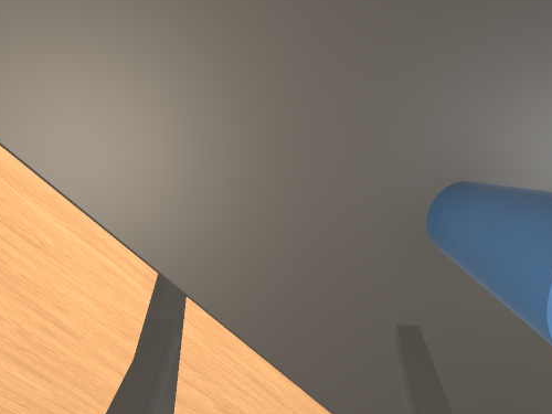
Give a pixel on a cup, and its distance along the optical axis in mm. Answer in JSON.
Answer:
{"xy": [535, 253], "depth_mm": 154}

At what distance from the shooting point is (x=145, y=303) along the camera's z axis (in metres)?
1.218

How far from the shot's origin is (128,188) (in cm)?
21.3

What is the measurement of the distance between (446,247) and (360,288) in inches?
2.36

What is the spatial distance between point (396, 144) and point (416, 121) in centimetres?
1.8

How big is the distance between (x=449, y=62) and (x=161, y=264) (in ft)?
0.670

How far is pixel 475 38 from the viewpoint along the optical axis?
0.224m

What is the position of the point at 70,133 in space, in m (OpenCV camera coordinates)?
(-0.102, -0.037, 0.202)

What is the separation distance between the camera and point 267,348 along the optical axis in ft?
0.823

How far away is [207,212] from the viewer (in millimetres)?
223

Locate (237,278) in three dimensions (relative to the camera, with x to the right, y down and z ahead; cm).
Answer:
(-2.2, 4.3, 23.6)

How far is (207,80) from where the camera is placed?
20.6 cm

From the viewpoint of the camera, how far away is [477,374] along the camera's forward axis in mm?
287

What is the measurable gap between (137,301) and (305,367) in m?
1.064

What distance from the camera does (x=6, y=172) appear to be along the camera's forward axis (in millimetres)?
1068
